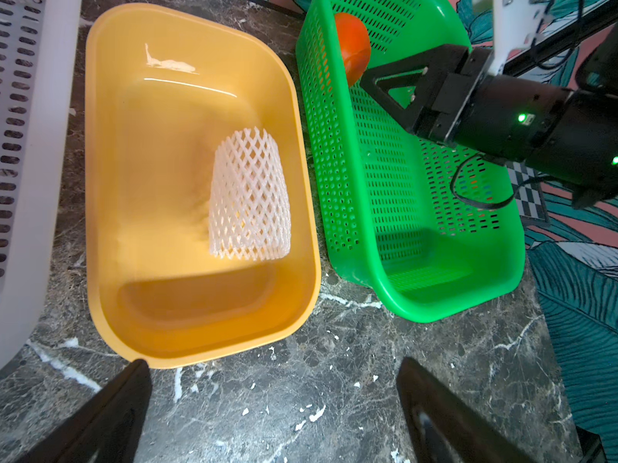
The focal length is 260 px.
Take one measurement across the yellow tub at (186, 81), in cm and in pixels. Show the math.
Real size: about 16.2 cm
Opposite edges: (86, 187), (308, 180)
Apparent size = sqrt((308 - 86)^2 + (187 - 180)^2) = 222 px
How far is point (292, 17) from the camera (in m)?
0.357
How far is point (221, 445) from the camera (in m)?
0.220
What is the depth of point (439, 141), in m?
0.219
